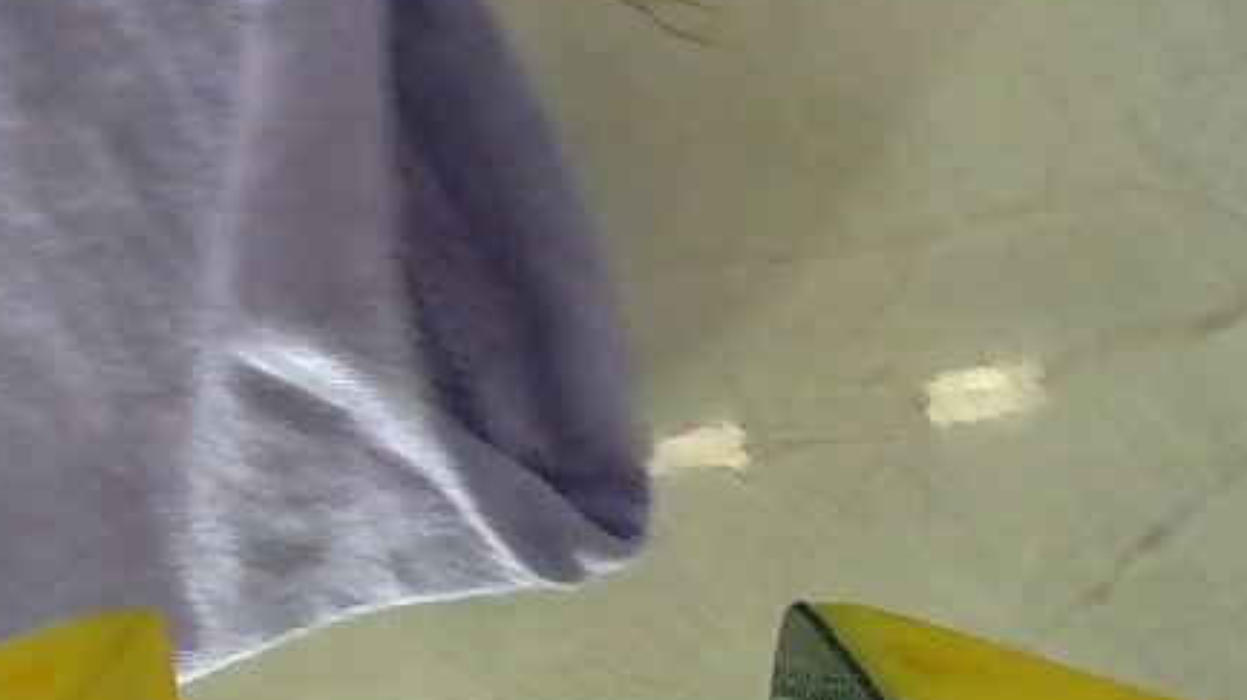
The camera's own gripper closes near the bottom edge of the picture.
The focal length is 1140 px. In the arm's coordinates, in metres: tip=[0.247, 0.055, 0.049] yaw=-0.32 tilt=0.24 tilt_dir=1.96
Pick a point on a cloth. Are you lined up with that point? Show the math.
Cloth: at (70, 223)
Going straight down, the gripper lands at: (519, 476)
Error right in the image ≈ -0.053 m
Error up in the image ≈ 0.024 m
Image right, in the arm's axes = (cos(yaw), sin(yaw)) = (cos(-0.32), sin(-0.32)) = (0.949, -0.315)
Image up, in the arm's axes = (-sin(yaw), cos(yaw)) = (0.315, 0.949)
Move = error right × image right + error up × image up = -0.053 × (0.949, -0.315) + 0.024 × (0.315, 0.949) = (-0.043, 0.039) m
Goal = tip + move = (0.247, 0.055) + (-0.043, 0.039) = (0.204, 0.094) m
Distance to move = √((-0.043)² + 0.039²) = 0.058 m
Lined up (within 0.02 m)? 0.058 ≥ 0.02, so no
